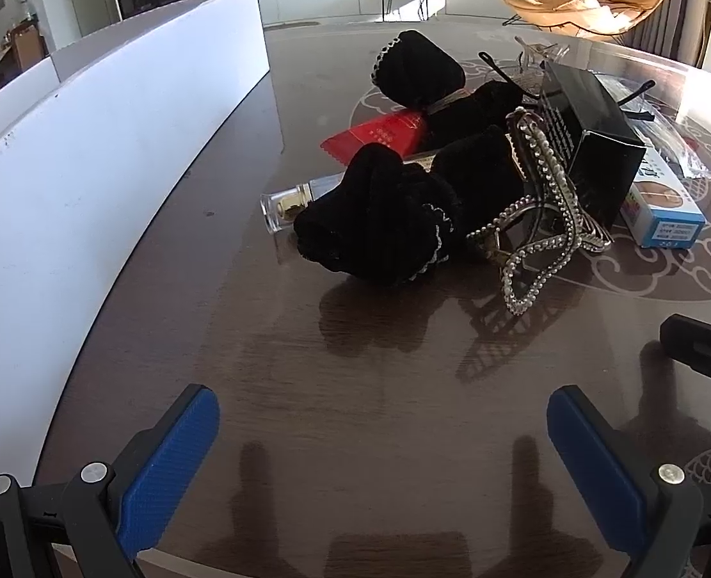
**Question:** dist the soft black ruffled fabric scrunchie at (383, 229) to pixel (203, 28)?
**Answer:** 23.6 cm.

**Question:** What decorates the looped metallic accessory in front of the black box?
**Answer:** Rows of small, shiny beads

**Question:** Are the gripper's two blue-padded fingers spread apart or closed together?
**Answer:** Spread apart

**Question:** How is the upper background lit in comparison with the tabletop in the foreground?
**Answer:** The upper background is brightly lit, whereas the foreground tabletop is darker.

